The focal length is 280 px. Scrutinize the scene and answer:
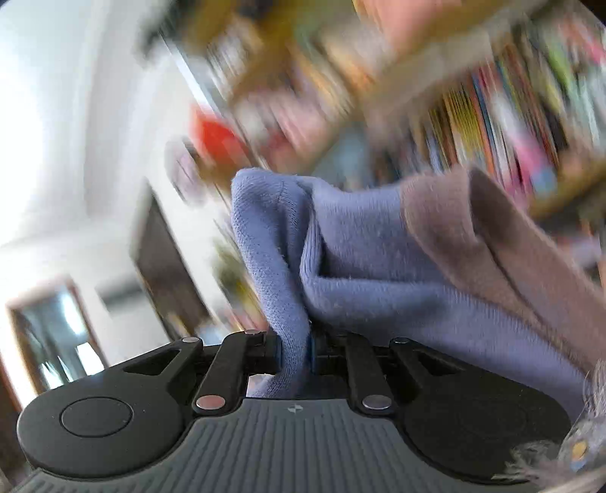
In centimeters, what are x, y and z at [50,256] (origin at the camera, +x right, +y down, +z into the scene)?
(-228.5, 4.1, 194.4)

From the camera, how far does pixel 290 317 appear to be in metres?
0.097

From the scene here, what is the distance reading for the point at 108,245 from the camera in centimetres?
237.4

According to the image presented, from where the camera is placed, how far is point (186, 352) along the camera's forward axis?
0.078m

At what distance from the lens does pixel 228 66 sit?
0.562m

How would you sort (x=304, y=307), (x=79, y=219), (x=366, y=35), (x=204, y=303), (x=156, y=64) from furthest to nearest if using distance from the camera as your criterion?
(x=79, y=219)
(x=204, y=303)
(x=156, y=64)
(x=366, y=35)
(x=304, y=307)

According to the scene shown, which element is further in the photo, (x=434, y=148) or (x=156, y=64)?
(x=156, y=64)

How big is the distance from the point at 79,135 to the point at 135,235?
3.649 feet

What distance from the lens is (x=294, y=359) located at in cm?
9.3

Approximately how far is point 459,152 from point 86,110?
1702 millimetres

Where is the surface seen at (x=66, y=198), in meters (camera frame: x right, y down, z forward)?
(-1.679, -0.401, 1.577)

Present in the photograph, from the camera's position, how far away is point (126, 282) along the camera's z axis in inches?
97.16

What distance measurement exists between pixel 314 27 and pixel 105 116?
1390 mm

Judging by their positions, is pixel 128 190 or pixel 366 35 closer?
pixel 366 35

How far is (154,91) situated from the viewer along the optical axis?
1211 mm

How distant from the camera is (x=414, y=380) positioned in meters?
0.061

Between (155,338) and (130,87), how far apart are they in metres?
2.148

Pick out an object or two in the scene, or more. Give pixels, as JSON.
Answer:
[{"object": "garment", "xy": [364, 250]}]
